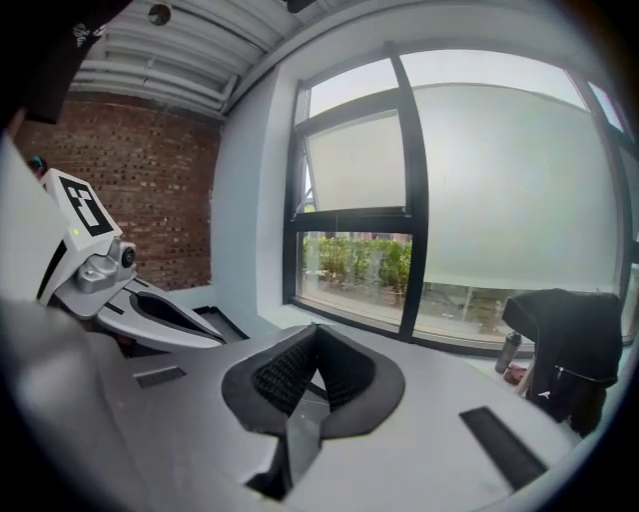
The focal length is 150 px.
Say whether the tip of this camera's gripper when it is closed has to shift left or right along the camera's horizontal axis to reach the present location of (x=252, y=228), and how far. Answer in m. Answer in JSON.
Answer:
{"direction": "left", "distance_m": 0.471}

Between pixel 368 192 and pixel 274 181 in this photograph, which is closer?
pixel 368 192

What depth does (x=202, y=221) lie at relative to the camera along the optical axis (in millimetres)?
1530

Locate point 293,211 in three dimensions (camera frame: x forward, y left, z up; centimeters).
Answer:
(114.6, 20.5, 32.9)

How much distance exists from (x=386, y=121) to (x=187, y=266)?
2330mm

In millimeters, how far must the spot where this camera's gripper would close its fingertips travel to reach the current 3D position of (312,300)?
1146

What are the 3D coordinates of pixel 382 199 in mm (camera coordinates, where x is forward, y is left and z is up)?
(855, -386, 330)

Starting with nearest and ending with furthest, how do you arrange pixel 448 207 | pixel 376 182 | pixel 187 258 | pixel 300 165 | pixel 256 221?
pixel 448 207 < pixel 376 182 < pixel 256 221 < pixel 300 165 < pixel 187 258

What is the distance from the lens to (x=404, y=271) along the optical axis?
82.2cm

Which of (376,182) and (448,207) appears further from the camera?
(376,182)

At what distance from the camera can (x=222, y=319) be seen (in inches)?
59.12

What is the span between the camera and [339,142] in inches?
38.89

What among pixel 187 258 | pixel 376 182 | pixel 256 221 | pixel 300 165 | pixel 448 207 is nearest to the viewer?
pixel 448 207

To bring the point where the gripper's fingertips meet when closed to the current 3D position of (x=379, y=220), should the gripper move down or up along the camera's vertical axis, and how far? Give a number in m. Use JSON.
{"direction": "up", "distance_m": 0.238}

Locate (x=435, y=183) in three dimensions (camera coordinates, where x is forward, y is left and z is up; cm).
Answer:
(65.2, -62.2, 37.6)

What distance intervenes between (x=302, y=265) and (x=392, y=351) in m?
0.912

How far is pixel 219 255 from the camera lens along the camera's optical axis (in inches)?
56.89

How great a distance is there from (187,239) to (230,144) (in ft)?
3.826

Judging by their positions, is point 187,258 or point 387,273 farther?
point 187,258

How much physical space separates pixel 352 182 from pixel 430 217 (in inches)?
21.18

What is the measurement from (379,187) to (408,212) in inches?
10.36

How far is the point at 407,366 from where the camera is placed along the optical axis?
1.822 ft

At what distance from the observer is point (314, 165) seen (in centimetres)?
113.8

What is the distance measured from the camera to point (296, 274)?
1275mm

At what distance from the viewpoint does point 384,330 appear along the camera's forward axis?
80.6 cm

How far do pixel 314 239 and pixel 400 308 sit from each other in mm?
791

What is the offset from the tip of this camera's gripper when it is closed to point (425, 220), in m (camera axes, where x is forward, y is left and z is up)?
(0.538, -0.526, 0.216)
